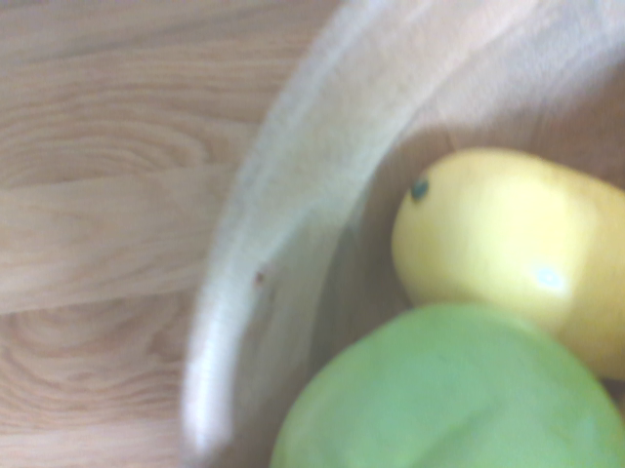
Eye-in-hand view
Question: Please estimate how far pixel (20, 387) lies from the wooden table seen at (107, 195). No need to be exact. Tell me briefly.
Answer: Looks like 87 mm.

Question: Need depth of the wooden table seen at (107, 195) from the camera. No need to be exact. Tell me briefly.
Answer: Somewhere near 243 mm.

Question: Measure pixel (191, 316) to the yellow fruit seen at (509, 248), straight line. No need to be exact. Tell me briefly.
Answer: Looks like 140 mm.

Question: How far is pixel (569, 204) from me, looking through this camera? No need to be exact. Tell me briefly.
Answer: 159 mm, roughly.

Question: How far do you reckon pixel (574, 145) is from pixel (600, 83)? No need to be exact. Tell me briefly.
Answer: Around 22 mm, point to point.

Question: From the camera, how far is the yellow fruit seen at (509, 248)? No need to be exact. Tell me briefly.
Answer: Estimated at 155 mm.

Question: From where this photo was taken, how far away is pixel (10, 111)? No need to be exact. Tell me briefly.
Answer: Roughly 242 mm.

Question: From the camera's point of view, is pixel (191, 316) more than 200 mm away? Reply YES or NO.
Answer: YES

